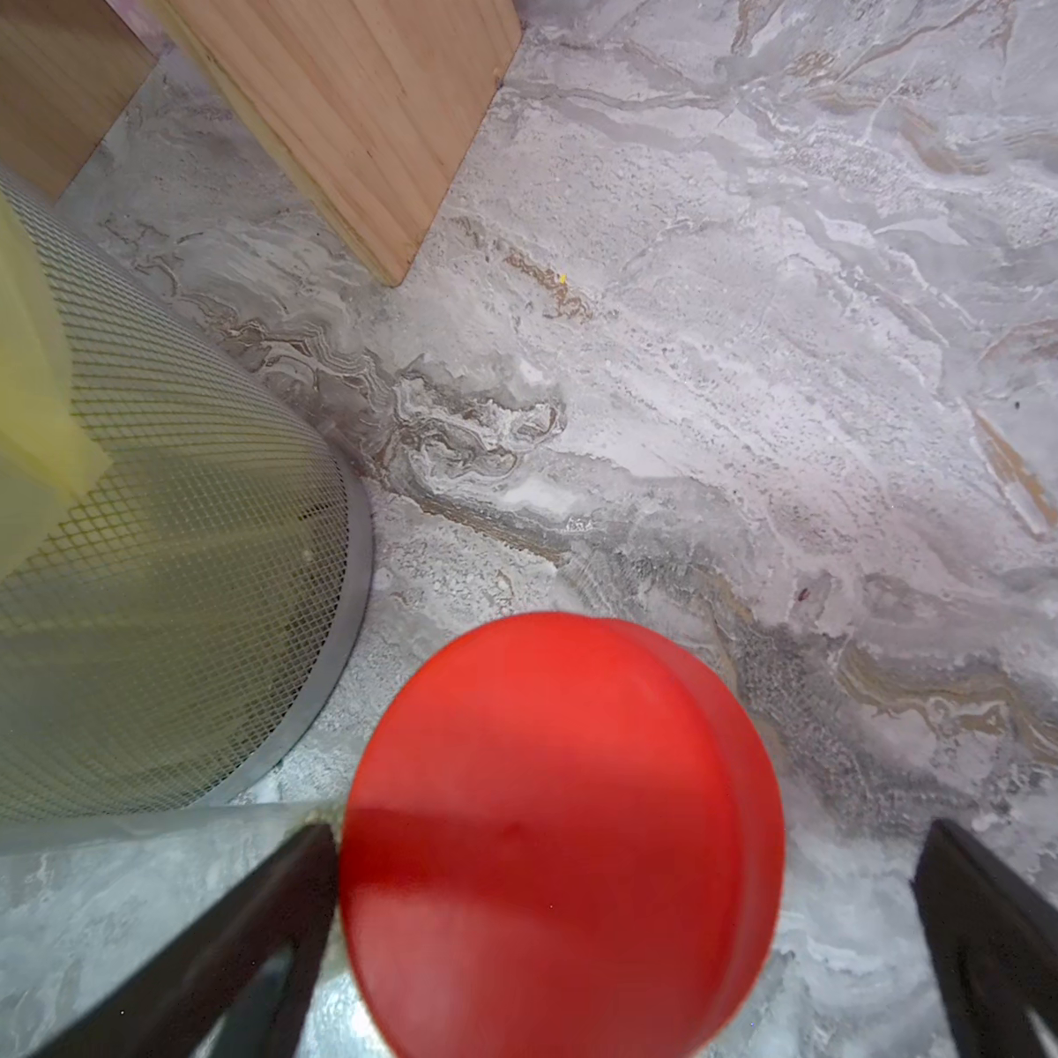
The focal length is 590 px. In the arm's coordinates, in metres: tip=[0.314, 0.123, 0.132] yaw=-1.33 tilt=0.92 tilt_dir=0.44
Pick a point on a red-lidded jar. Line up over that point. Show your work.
Red-lidded jar: at (540, 732)
Where the gripper would land: (622, 857)
Gap right in the picture ≈ -0.009 m
Gap up in the picture ≈ 0.017 m
Picture right, in the arm's axes = (cos(yaw), sin(yaw)) = (cos(-1.33), sin(-1.33)) = (0.238, -0.971)
Picture up, in the arm's axes = (-sin(yaw), cos(yaw)) = (0.971, 0.238)
Move = gap right * picture right + gap up * picture up = -0.009 * (0.238, -0.971) + 0.017 * (0.971, 0.238) = (0.014, 0.013) m
Goal = tip + move = (0.314, 0.123) + (0.014, 0.013) = (0.328, 0.136) m
Length of the move = sqrt(0.014^2 + 0.013^2) = 0.019 m
Lined up before moving (within 0.02 m)? 0.019 < 0.02, so yes
